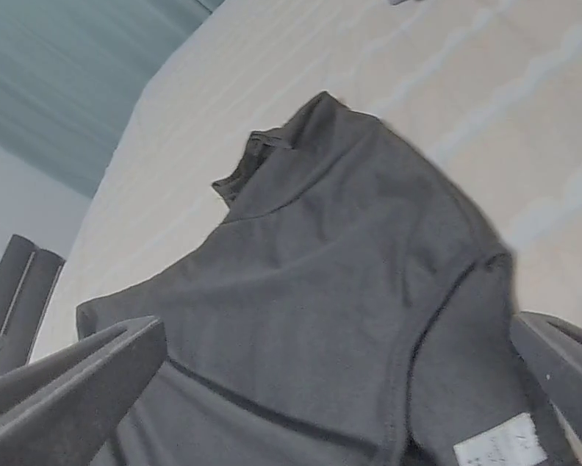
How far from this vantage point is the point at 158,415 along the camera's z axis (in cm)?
32.1

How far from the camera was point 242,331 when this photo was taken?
0.945ft

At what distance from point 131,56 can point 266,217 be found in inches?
66.94

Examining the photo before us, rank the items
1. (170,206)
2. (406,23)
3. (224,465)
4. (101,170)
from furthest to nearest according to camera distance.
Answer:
(101,170), (170,206), (406,23), (224,465)

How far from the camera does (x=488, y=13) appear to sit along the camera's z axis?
0.738 feet

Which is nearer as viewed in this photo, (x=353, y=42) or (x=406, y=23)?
(x=406, y=23)

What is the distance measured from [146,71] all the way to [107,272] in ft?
4.643

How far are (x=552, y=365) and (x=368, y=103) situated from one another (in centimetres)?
25.6

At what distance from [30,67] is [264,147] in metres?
2.009

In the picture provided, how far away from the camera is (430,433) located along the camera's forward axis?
0.158 m

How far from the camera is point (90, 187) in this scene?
7.880 ft

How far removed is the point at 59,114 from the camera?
191.2 cm

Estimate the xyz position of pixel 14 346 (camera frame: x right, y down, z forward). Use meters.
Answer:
(-1.492, 0.684, 1.870)

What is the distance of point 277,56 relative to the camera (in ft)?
1.595

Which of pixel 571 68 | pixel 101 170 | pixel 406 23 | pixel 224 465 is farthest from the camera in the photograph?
pixel 101 170

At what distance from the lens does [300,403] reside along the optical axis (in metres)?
0.219

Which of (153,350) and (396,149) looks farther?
(396,149)

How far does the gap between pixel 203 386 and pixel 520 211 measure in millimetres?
253

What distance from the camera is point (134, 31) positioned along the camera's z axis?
1506 millimetres

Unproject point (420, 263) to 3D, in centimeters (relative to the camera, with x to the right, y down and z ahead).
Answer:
(6.8, 1.8, 19.8)

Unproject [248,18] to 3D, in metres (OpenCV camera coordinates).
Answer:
(-0.099, -0.449, 0.723)

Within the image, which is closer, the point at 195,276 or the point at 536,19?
the point at 536,19

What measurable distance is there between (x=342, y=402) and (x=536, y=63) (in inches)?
8.74
